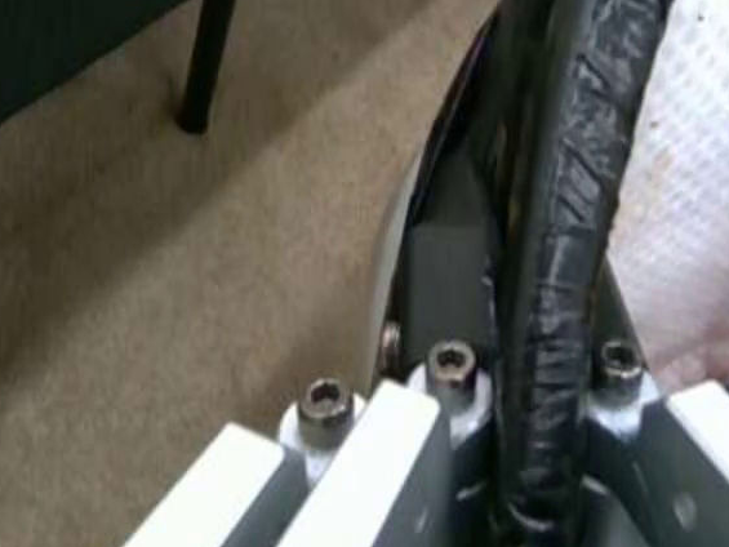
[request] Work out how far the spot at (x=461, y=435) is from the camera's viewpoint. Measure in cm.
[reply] I'd say 8.8cm.
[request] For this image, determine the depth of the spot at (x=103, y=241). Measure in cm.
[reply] It's roughly 53.1cm from the lens.
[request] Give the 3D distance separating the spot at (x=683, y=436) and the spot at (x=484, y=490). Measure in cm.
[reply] Approximately 2.9cm.
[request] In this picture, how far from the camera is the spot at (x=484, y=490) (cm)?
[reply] Somewhere near 9.3cm.
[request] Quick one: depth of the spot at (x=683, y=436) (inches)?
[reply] 3.0in, roughly.
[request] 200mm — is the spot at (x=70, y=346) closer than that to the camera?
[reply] no
